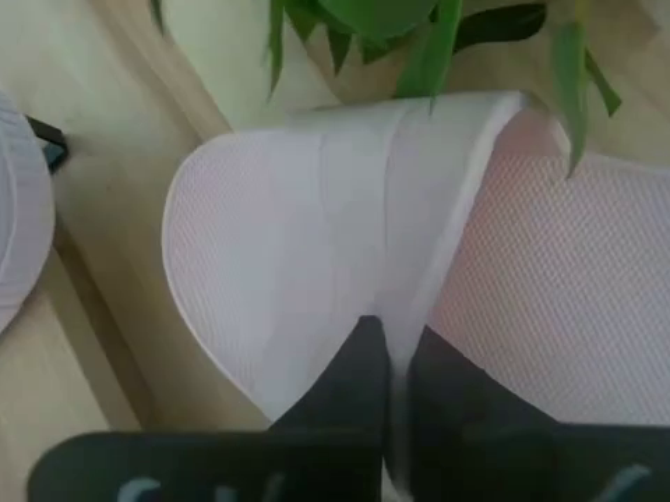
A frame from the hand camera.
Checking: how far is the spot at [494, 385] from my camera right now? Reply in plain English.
The depth of the spot at [494, 385] is 70 mm.
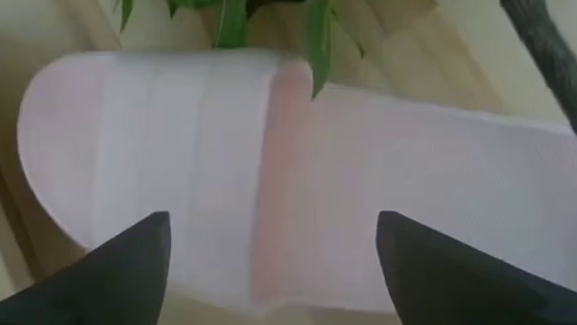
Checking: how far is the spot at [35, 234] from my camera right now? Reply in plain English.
The depth of the spot at [35, 234] is 201 mm.
